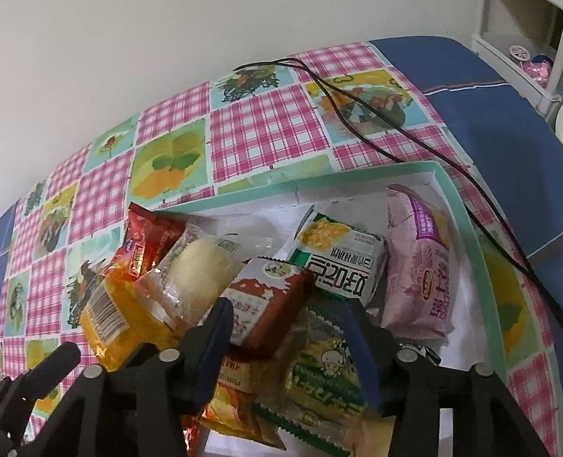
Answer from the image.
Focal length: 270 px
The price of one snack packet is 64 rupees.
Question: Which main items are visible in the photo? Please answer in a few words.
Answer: Packets, a box, cables, a patterned cloth and gripper fingers.

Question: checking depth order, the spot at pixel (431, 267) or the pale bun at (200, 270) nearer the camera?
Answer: The spot at pixel (431, 267).

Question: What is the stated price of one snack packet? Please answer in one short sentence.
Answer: The stated price of one snack packet is 64 rupees.

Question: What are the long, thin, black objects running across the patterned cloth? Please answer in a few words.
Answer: Black cables.

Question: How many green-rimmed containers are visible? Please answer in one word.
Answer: One.

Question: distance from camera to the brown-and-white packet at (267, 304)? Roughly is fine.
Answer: 14 cm.

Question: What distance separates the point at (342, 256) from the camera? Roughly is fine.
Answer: 18 cm.

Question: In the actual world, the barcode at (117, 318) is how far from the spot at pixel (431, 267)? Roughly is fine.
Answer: 20 cm.

